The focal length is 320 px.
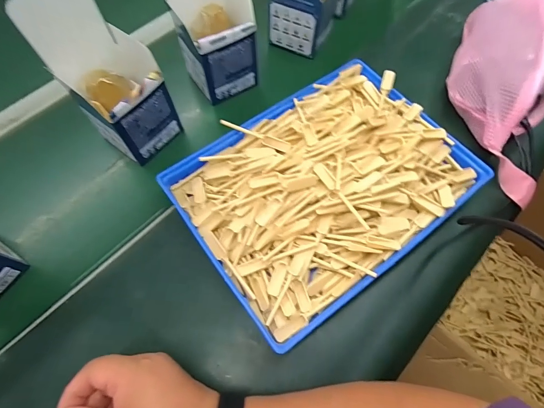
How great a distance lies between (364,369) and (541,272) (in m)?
0.748

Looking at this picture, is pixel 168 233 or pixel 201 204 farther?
pixel 168 233

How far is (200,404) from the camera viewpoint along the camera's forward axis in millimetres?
252

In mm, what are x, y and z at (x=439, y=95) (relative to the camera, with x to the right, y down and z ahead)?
(253, -164, 482)

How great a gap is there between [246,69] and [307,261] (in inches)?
11.31

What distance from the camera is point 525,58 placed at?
41.6 centimetres

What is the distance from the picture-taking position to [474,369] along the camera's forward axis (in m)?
0.481

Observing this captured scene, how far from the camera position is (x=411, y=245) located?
34.0 cm

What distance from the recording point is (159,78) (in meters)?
0.369

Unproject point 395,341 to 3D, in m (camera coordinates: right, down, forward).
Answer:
(0.133, 0.148, 0.343)

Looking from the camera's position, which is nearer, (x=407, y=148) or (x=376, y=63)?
(x=407, y=148)

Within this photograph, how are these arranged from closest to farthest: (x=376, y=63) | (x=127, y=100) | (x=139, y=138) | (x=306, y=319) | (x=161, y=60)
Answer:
(x=306, y=319)
(x=127, y=100)
(x=139, y=138)
(x=161, y=60)
(x=376, y=63)

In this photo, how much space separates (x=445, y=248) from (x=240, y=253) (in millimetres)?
241

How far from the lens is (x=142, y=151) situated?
0.410 metres

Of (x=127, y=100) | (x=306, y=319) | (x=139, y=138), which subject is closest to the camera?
(x=306, y=319)

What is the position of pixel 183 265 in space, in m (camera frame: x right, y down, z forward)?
(-0.124, 0.086, 0.443)

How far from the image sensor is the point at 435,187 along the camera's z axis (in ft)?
1.221

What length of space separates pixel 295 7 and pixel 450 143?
284mm

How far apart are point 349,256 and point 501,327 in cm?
64.2

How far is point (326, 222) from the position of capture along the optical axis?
35.0cm

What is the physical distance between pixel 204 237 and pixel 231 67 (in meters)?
0.237

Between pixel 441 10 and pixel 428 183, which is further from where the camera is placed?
pixel 441 10

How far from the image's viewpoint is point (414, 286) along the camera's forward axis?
0.359 metres
